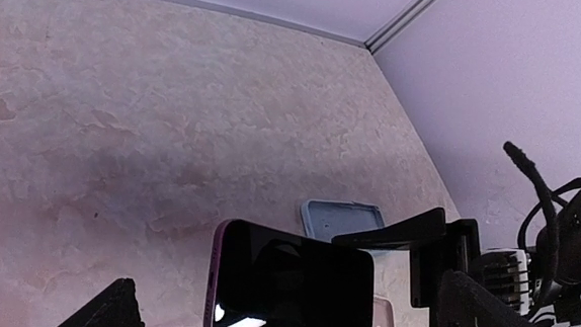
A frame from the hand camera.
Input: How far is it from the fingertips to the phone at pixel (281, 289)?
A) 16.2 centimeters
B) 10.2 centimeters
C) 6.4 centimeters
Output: B
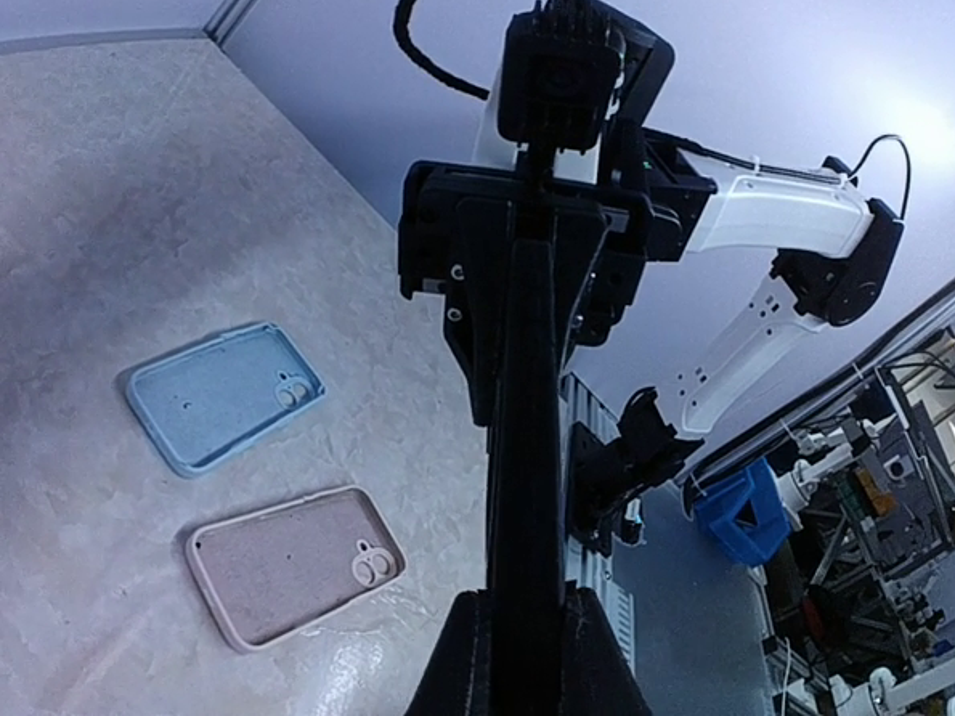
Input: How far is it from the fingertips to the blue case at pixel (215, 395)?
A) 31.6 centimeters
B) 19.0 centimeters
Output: A
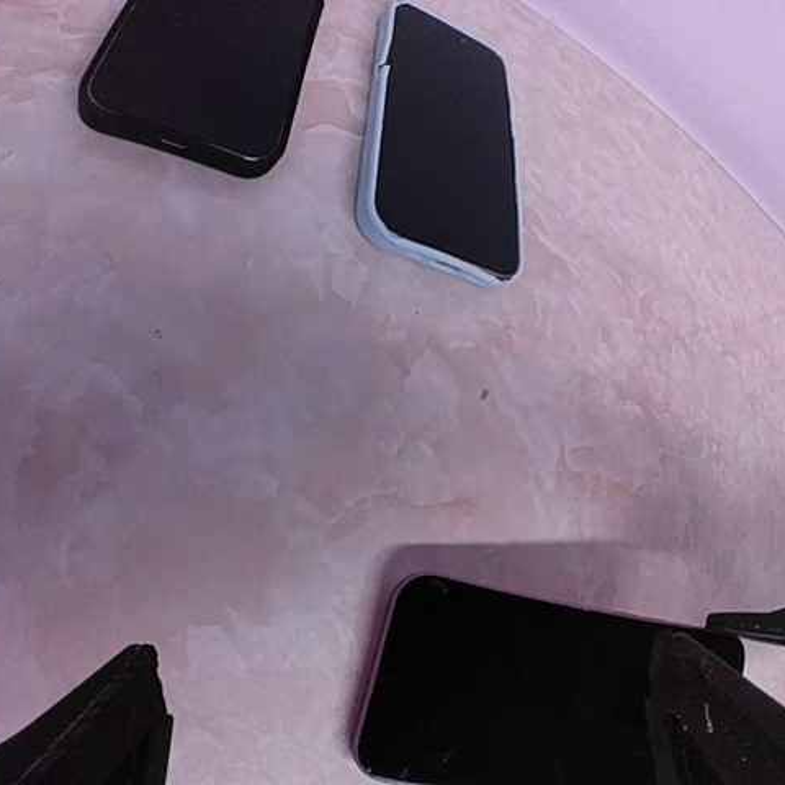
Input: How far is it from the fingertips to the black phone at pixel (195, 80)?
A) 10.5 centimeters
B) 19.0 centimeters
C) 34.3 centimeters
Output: B
